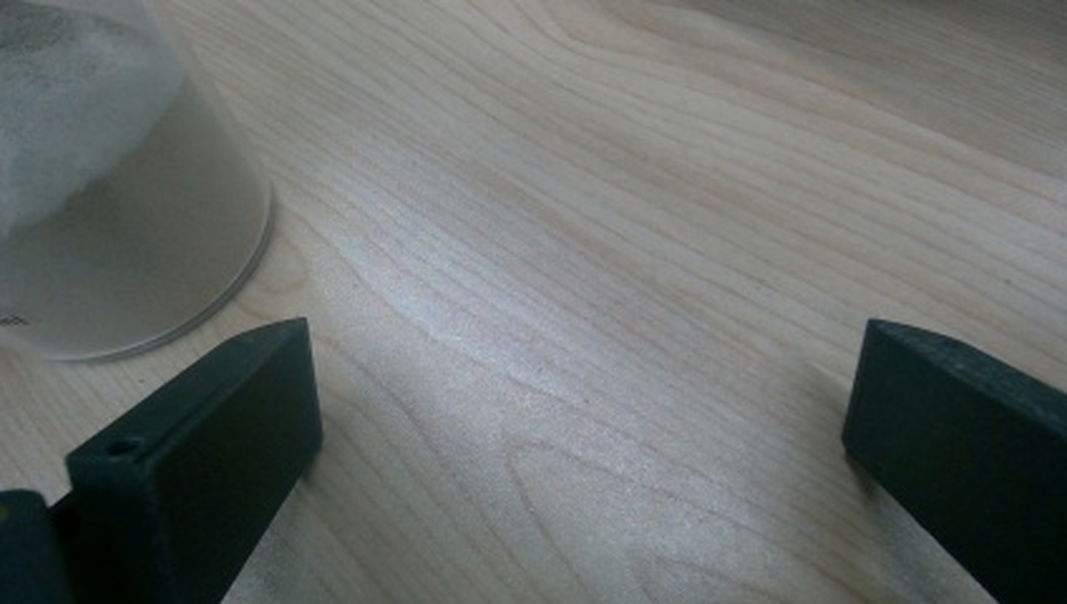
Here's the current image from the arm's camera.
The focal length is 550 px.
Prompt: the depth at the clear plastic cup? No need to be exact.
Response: Roughly 3 in from the viewpoint.

